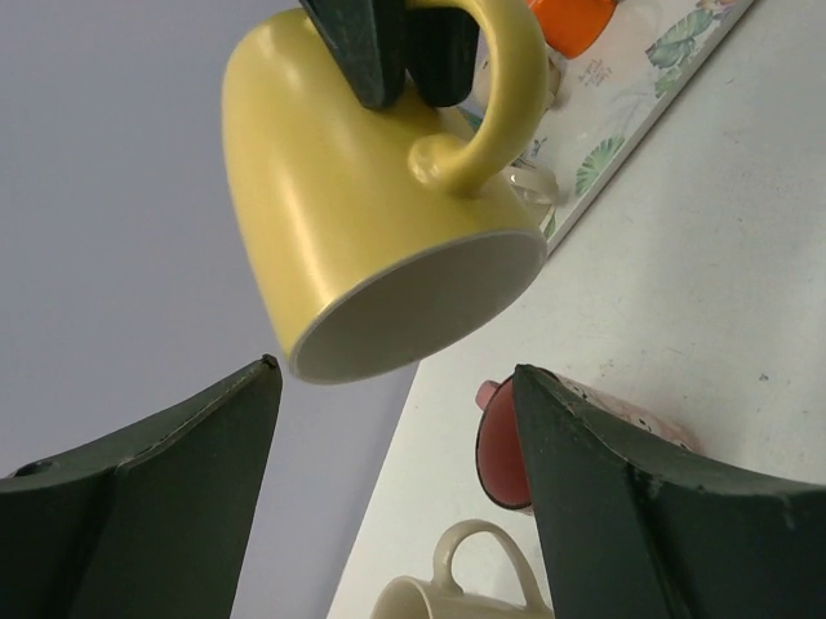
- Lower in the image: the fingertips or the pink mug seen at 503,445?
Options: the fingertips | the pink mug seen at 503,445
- the pink mug seen at 503,445
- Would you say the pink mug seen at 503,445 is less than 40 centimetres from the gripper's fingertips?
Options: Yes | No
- Yes
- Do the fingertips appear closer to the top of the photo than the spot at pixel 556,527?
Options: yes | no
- yes
